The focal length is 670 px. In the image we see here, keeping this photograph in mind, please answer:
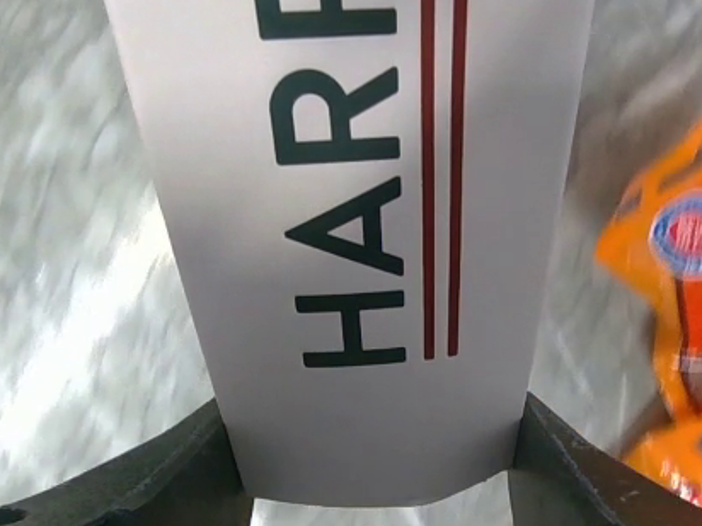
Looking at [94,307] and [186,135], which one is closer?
[186,135]

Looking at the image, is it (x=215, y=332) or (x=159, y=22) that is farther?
(x=215, y=332)

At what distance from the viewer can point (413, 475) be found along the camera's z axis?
11.9cm

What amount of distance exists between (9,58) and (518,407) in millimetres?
178

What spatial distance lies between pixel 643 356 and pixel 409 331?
0.525 feet

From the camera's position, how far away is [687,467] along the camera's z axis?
0.214 meters

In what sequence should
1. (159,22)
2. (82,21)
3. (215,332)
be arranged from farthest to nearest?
(82,21) → (215,332) → (159,22)

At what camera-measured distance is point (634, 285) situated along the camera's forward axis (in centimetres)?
19.7

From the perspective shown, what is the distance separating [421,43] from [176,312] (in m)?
0.162

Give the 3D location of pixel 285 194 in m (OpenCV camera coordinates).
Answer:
(-0.008, -0.008, 0.087)

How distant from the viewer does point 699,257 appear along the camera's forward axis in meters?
0.188

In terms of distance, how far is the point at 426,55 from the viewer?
0.253 ft

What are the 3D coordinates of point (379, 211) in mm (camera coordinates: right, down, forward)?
(4, -7, 88)

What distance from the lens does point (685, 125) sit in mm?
213

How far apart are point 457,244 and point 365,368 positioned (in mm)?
26

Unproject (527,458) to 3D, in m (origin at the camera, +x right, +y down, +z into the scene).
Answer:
(0.032, 0.036, 0.117)

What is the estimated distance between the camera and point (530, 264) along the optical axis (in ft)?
0.310

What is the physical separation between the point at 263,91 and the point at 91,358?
0.169 metres

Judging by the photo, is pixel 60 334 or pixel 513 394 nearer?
pixel 513 394

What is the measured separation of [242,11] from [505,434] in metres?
0.082

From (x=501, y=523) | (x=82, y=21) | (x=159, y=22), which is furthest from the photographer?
(x=501, y=523)

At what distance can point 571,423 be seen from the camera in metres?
0.230

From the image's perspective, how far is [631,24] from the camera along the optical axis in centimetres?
20.7
